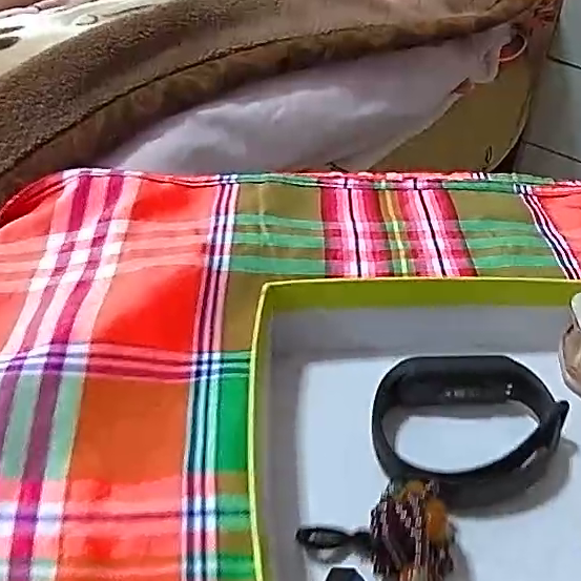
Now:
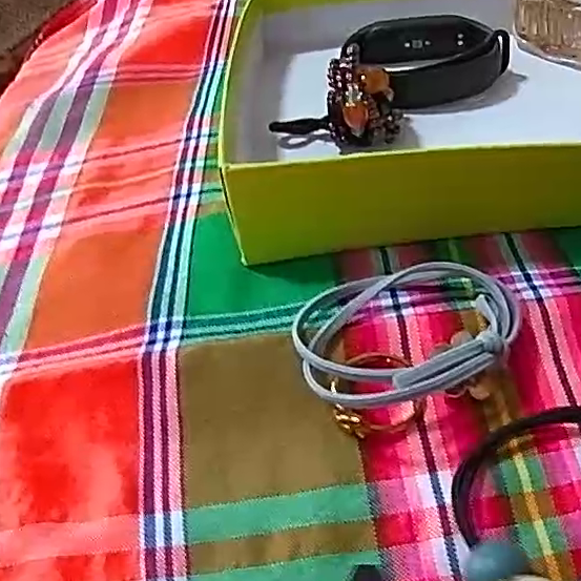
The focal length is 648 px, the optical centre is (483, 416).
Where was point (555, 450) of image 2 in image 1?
out of view
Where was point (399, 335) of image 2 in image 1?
out of view
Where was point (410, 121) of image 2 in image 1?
[455, 530]
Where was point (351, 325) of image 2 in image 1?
out of view
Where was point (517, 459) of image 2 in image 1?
out of view
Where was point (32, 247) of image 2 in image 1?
out of view
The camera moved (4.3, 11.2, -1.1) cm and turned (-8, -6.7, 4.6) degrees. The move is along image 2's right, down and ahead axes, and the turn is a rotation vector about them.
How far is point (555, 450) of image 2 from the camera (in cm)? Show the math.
Match in image 1: out of view, so can't triangulate
Estimated depth ≈ 14.8 cm
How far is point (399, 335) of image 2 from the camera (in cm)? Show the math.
Match in image 1: out of view, so can't triangulate
Estimated depth ≈ 15.8 cm
